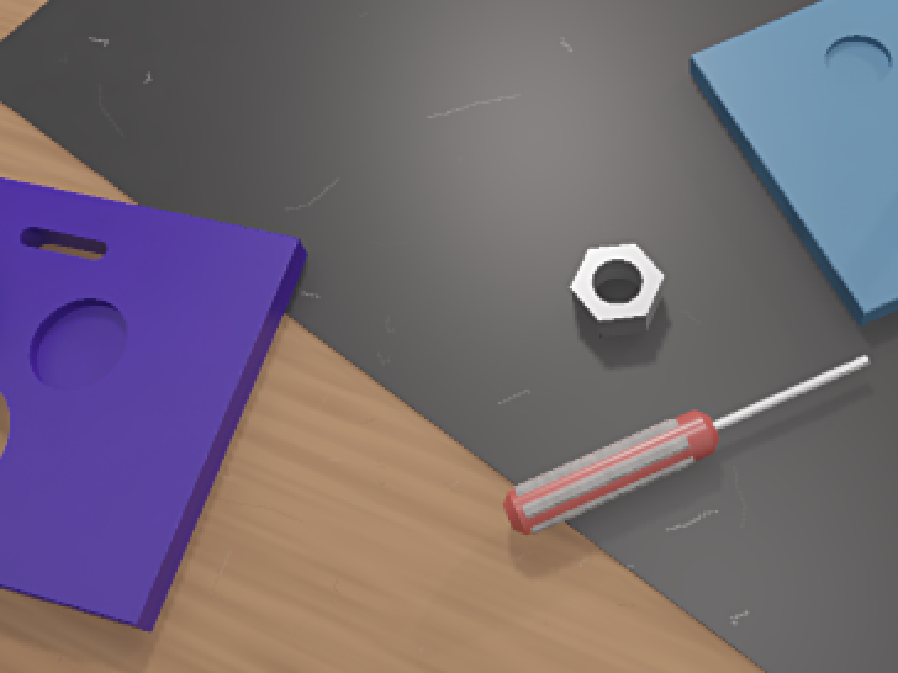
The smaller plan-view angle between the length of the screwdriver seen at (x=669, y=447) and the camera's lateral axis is 21 degrees.
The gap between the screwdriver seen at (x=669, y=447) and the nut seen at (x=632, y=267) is 1.3 inches.
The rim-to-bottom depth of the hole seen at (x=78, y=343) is 0.2 inches.
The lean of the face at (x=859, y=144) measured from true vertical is 90 degrees.
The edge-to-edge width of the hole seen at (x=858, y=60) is 0.9 inches.
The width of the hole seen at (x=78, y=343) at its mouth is 1.3 inches.
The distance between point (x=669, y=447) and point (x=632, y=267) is 2.5 inches.
